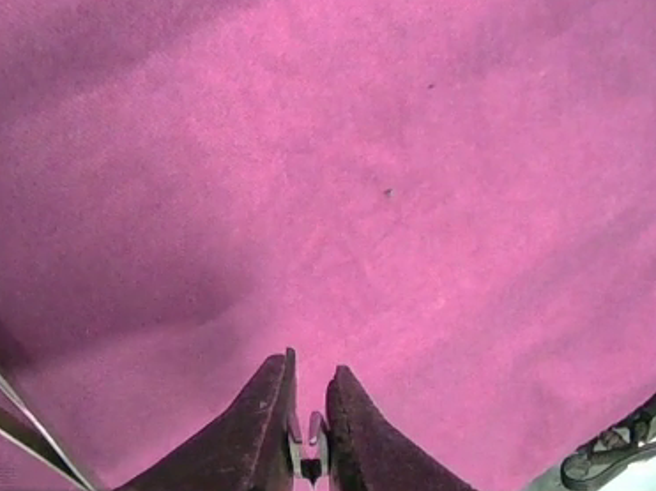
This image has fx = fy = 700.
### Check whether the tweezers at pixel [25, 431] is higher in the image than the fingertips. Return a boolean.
False

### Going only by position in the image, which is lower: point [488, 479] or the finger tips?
Point [488, 479]

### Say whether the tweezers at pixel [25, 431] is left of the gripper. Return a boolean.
True

